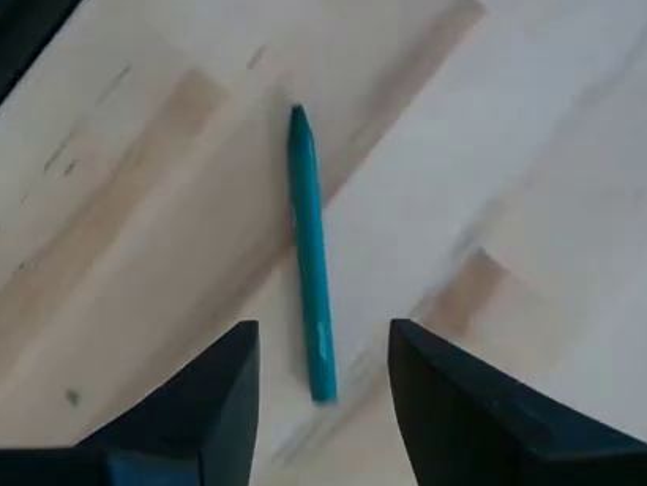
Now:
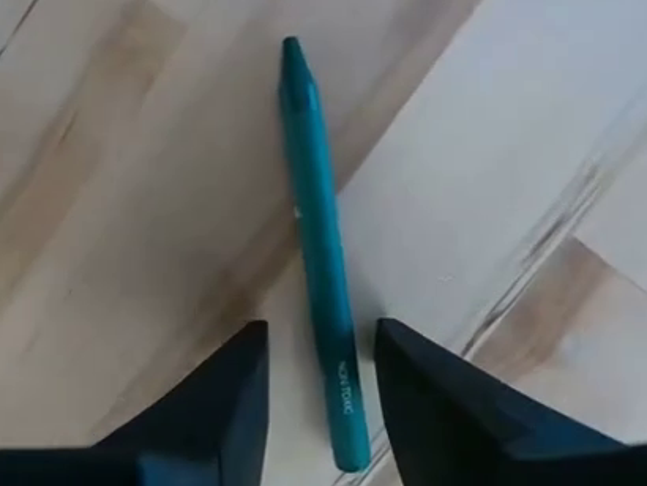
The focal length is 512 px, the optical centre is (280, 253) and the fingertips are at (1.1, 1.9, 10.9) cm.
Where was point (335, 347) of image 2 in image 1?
[316, 313]
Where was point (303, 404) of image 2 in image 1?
[290, 358]
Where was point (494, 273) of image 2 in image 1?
[428, 270]
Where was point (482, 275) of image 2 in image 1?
[419, 271]
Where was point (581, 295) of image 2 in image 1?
[486, 289]
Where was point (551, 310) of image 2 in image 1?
[466, 297]
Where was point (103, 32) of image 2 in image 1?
[170, 93]
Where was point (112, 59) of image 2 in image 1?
[174, 109]
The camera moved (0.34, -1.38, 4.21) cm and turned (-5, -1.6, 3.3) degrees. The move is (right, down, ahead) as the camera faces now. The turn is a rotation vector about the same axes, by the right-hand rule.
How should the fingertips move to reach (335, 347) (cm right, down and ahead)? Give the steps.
In image 1: (316, 313)
Lens distortion: small
With the camera's turn undone = (316, 313) rotated by (5, 1.6, -3.3) degrees = (332, 266)
Disparity in y = 266 - 347 = -81 px
Pixels from centre = 266 - 253 = 13 px
Depth = (focal length * move down - pixels from centre * move ahead) / disparity = (512 * (-1.38) - 13 * 4.21) / (-81) = (-706.56 - 54.73) / (-81) = -761.29 / (-81) = 9.4 cm
Right of the camera = (x - centre x) * depth / focal length = (335 - 280) * 9.4 / 512 = 1.0 cm
Down from the camera = (y - centre y) * depth / focal length = (347 - 253) * 9.4 / 512 = 1.7 cm
From the fingertips = (right, down, depth) - fingertips = (1.0, 1.7, 9.4) - (1.1, 1.9, 10.9) = (-0.1, -0.2, -1.5) cm
Would closing now pinch that exact spot? yes
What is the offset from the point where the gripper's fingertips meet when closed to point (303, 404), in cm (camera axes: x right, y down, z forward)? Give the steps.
In image 1: (290, 358)
Lens distortion: small
With the camera's turn undone = (290, 358) rotated by (5, 1.6, -3.3) degrees = (309, 311)
Disparity in y = 311 - 404 = -93 px
Pixels from centre = 311 - 253 = 58 px
Depth = (focal length * move down - pixels from centre * move ahead) / disparity = (512 * (-1.38) - 58 * 4.21) / (-93) = (-706.56 - 244.18) / (-93) = -950.74 / (-93) = 10.2 cm
Right of the camera = (x - centre x) * depth / focal length = (303 - 280) * 10.2 / 512 = 0.5 cm
Down from the camera = (y - centre y) * depth / focal length = (404 - 253) * 10.2 / 512 = 3.0 cm
From the fingertips = (right, down, depth) - fingertips = (0.5, 3.0, 10.2) - (1.1, 1.9, 10.9) = (-0.6, 1.1, -0.7) cm
Would closing now pinch that exact spot? yes
